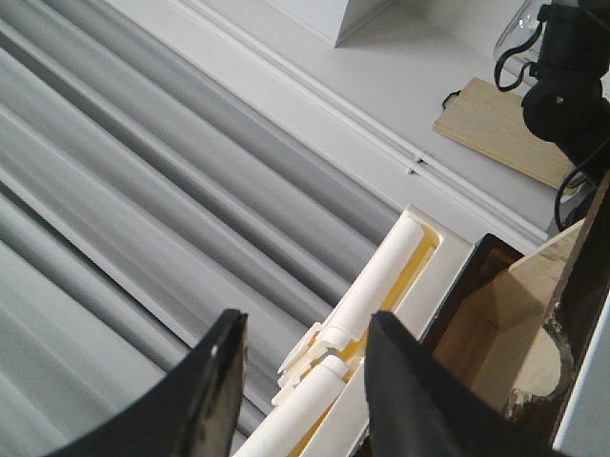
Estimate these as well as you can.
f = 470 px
### which one is more distant point (387,97) or point (383,371)
Point (387,97)

### In this image, is point (42,333) over 200 centimetres away from the camera? (Y/N)
N

### What's the depth of point (244,220) in this frame? In cm, please. Roughly is fine. Spell it out.
One hundred two centimetres

### Point (241,110) — depth? In cm, please. Roughly is fine. Spell it out.
One hundred seventeen centimetres

### Estimate the camera's range to point (439,226). In cm, please. Roughly is fine. Spell it out.
Forty-four centimetres

### distance from camera to point (413,214)? In cm, please. Roughly is fine. Spell it out.
Forty-five centimetres

### I'd like to know the distance between point (244,220) and point (241,110). In cm, please. Roughly is fine. Spell it out.
Thirty-one centimetres

